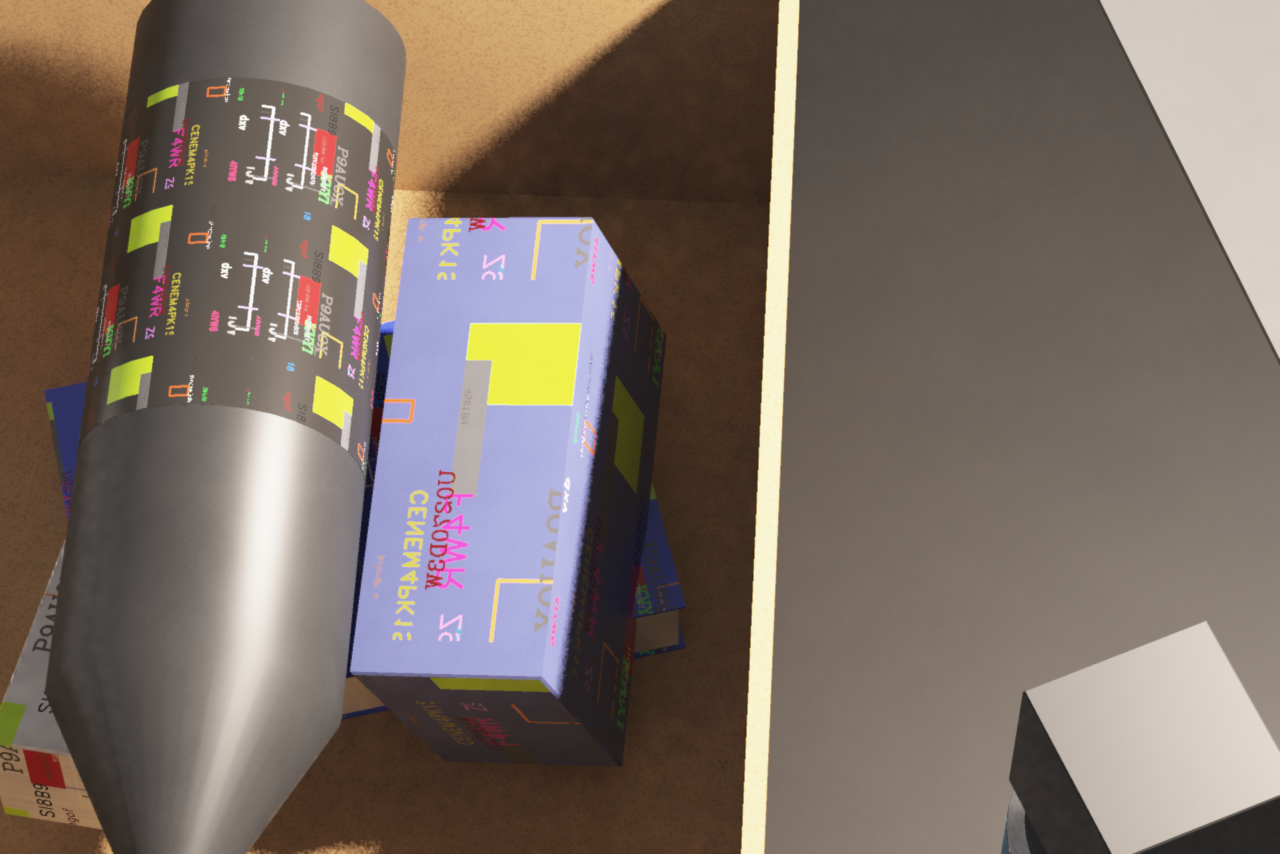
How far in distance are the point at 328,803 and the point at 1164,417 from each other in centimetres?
31.6

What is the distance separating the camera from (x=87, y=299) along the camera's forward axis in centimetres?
135.9

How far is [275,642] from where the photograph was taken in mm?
1125

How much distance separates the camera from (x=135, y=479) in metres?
1.144

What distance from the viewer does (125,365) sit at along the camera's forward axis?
1.168 m

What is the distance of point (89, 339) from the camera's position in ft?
4.430

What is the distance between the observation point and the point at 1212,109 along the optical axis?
7.788 ft

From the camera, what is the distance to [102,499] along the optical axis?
1.149 metres

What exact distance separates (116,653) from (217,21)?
216mm

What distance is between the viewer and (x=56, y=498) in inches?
51.86

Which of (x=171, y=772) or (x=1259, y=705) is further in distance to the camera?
(x=1259, y=705)

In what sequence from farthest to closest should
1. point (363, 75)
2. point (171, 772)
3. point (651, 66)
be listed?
point (651, 66)
point (363, 75)
point (171, 772)

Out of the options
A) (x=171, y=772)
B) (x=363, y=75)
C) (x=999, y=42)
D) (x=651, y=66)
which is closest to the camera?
(x=171, y=772)

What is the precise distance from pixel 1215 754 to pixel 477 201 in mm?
526

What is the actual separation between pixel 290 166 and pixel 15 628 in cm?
20.3

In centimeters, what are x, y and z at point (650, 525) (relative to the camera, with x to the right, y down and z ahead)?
(0.3, 3.2, 127.6)

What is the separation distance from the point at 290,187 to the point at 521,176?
0.192m

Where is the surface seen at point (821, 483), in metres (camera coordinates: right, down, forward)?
(0.062, 0.019, 1.321)

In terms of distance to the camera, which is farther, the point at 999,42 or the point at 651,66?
the point at 999,42

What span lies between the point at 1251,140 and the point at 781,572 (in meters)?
1.129

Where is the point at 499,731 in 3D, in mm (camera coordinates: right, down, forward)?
(-44, 96, 1221)

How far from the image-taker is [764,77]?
1.312 m
